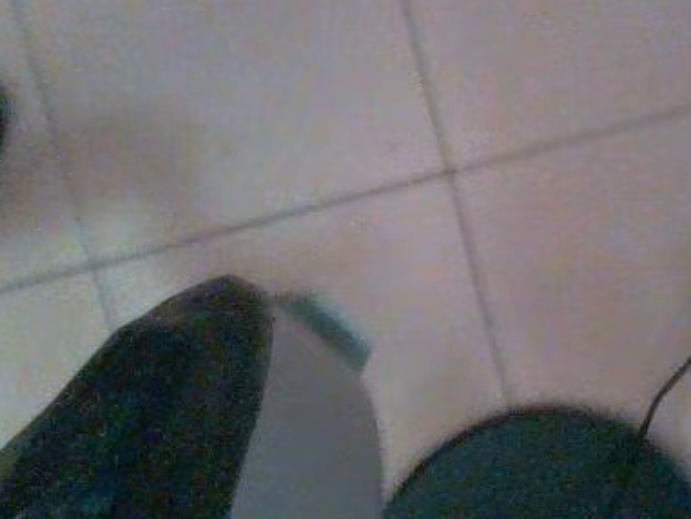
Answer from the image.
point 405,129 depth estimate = 0.641 meters
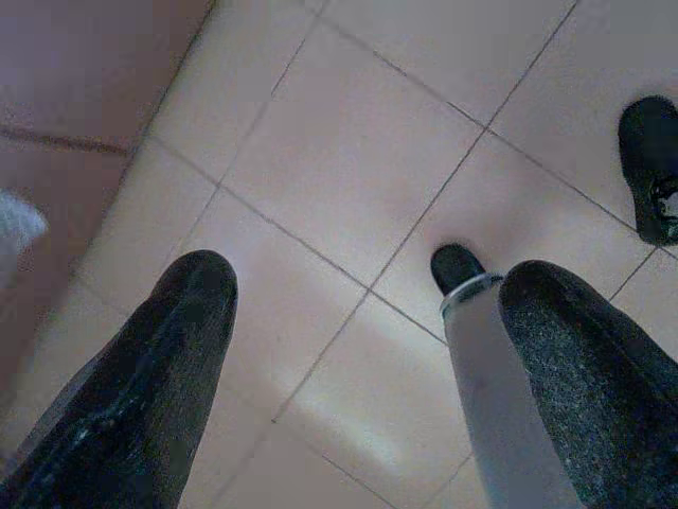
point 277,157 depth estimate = 0.668 meters
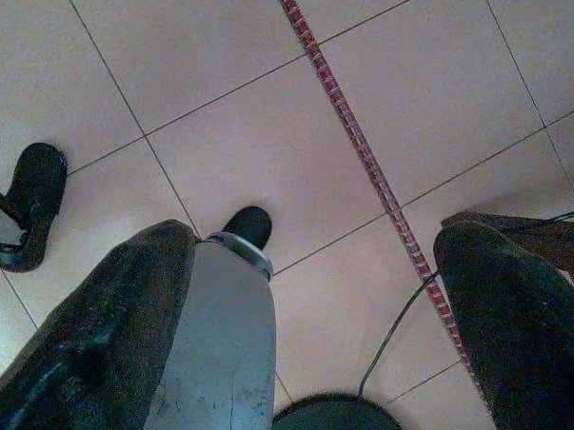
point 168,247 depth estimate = 0.083 meters
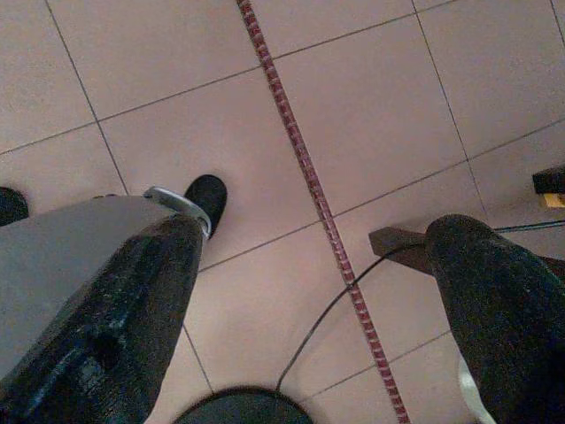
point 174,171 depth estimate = 0.612 meters
